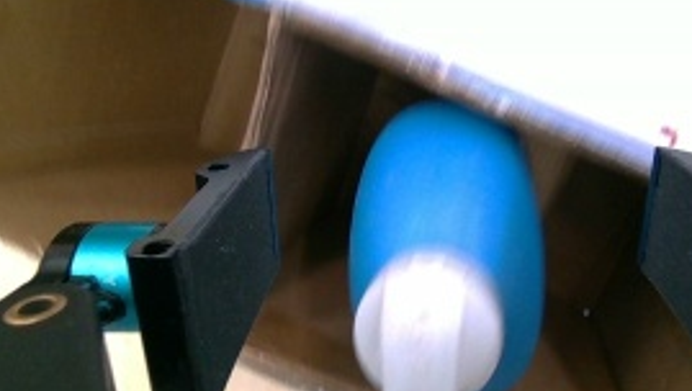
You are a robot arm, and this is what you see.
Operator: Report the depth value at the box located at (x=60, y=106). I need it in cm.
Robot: 23.3 centimeters or so.
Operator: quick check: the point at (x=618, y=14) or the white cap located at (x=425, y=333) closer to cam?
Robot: That would be the white cap located at (x=425, y=333).
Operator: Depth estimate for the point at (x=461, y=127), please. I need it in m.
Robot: It's roughly 0.152 meters from the lens.
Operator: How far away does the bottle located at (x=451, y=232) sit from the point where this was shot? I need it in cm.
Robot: Approximately 13.1 centimeters.
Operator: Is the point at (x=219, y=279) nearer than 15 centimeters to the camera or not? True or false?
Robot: True
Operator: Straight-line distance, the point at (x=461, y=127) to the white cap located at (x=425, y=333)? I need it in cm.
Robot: About 6.2 centimeters.
